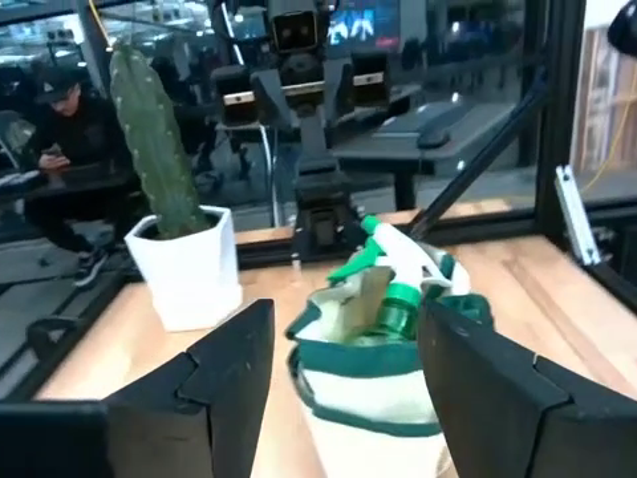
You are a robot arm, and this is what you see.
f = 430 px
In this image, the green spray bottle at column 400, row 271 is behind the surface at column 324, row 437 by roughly 0.07 metres.
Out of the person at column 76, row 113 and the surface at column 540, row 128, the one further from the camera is the person at column 76, row 113.
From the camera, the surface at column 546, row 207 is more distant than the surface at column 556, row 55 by 0.10 metres.
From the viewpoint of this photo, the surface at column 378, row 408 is 0.27 metres away.
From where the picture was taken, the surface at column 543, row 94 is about 0.62 metres away.
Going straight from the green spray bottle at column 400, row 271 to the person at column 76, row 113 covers 2.64 metres.
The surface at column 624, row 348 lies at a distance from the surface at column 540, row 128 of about 0.36 metres.
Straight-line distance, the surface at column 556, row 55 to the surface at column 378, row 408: 0.56 metres.
